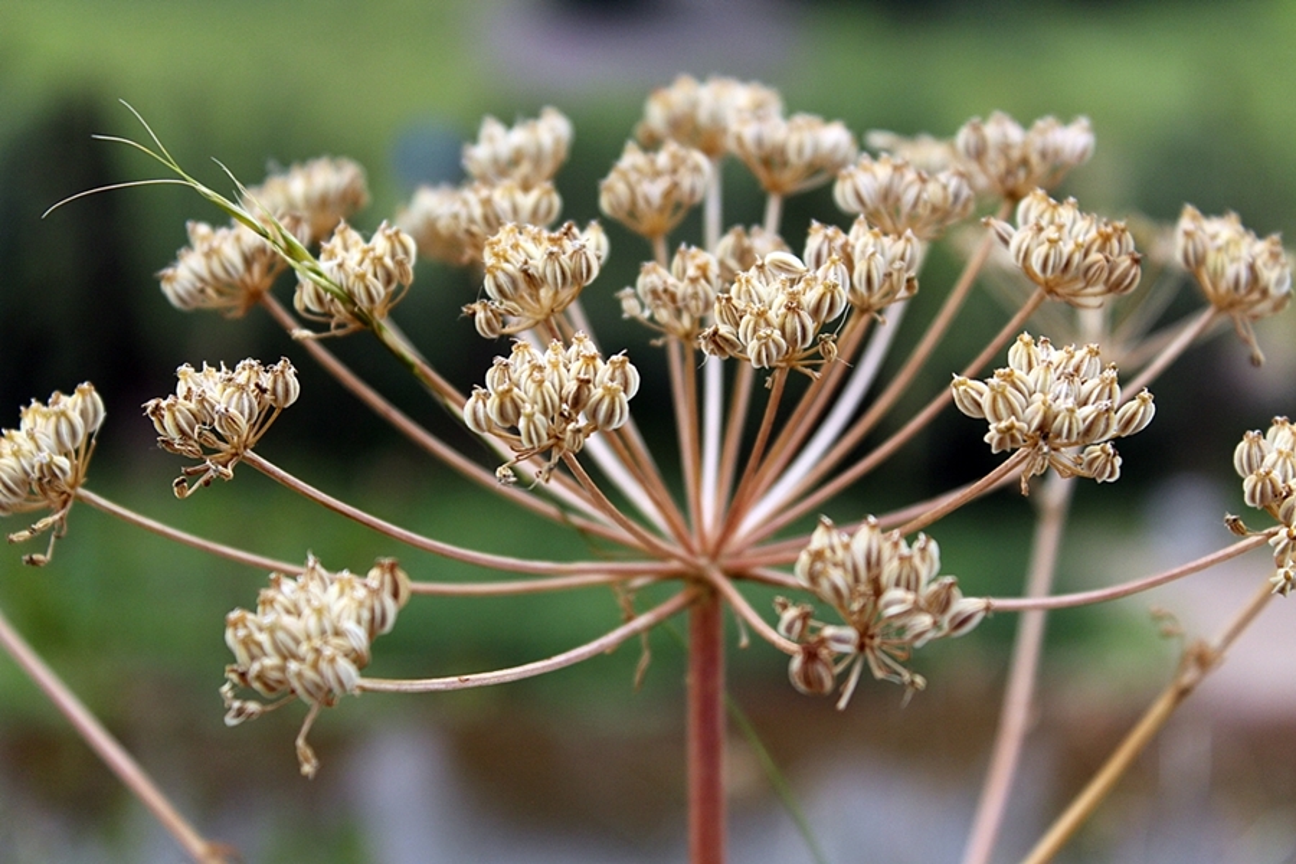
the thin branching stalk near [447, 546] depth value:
160 mm.
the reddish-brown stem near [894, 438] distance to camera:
177 mm.
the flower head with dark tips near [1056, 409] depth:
150 mm.
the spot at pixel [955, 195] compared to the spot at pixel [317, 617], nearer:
The spot at pixel [317, 617].
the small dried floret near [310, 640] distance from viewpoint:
142 mm.
